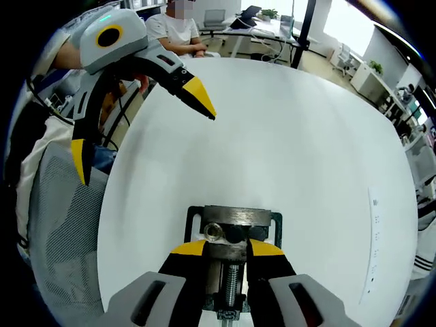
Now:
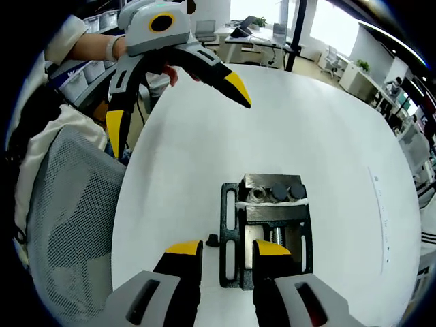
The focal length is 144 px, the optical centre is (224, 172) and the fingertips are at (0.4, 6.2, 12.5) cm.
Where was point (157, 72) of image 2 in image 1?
[130, 79]
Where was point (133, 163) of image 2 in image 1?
[114, 174]
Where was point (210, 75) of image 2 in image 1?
[169, 83]
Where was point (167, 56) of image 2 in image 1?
[131, 64]
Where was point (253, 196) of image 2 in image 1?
[207, 234]
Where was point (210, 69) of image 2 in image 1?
[168, 76]
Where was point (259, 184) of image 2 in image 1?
[217, 220]
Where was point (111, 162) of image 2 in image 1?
[94, 173]
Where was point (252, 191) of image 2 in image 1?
[207, 227]
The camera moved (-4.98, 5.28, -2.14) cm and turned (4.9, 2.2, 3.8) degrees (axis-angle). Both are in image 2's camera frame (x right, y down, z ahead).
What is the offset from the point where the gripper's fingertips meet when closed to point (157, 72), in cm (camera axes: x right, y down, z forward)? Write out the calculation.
In image 1: (130, 79)
Lens distortion: too large to triangulate
Depth ≈ 17.6 cm
Right of the camera ≈ -10.9 cm
Down from the camera ≈ -16.4 cm
Offset = (right, down, depth) - fingertips = (-10.9, -16.4, 17.6) - (0.4, 6.2, 12.5) = (-11.3, -22.6, 5.1) cm
If I closed now, would that point be between the fingertips? no
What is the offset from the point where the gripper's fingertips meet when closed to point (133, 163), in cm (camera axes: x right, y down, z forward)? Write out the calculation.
In image 1: (114, 174)
Lens distortion: too large to triangulate
Depth ≈ 23.8 cm
Right of the camera ≈ -17.4 cm
Down from the camera ≈ -1.6 cm
Offset = (right, down, depth) - fingertips = (-17.4, -1.6, 23.8) - (0.4, 6.2, 12.5) = (-17.8, -7.8, 11.3) cm
If I closed now, would that point be between the fingertips? no
